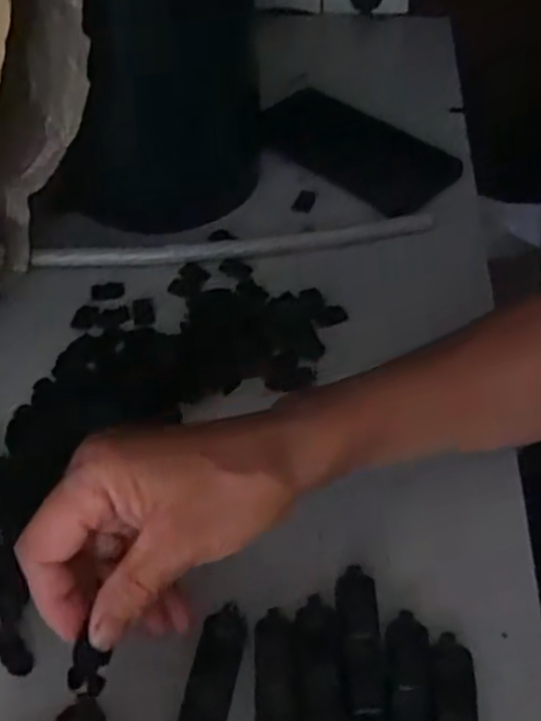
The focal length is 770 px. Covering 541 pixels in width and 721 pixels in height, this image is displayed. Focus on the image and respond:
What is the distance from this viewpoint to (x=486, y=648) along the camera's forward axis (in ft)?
1.14

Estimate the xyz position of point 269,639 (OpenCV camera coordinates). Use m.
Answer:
(0.000, 0.123, 0.346)

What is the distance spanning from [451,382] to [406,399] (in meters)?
0.02

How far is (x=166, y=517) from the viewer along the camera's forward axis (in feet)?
0.95

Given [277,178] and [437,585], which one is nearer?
[437,585]

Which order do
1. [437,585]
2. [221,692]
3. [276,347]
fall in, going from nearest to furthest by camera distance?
1. [221,692]
2. [437,585]
3. [276,347]

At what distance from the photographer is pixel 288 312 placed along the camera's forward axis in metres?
0.48

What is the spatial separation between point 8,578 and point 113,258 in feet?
0.73

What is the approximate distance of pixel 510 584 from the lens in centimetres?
35.9

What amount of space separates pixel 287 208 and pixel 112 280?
5.33 inches

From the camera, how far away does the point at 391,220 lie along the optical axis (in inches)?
20.74

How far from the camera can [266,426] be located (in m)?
0.31

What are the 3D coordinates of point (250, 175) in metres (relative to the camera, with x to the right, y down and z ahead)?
(-0.017, -0.157, 0.651)

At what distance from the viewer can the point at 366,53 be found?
73.4 cm

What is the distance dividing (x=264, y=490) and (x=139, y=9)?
343 mm

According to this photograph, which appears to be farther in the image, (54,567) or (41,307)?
(41,307)

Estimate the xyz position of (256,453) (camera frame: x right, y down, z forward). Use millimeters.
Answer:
(-5, 35, 298)

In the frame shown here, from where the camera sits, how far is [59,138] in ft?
1.48

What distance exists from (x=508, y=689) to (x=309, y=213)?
0.33 meters

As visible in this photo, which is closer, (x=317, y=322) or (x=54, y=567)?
(x=54, y=567)

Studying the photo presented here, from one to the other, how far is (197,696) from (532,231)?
53.3 cm

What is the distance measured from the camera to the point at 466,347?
35.7 cm

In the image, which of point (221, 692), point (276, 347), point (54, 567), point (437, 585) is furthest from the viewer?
point (276, 347)
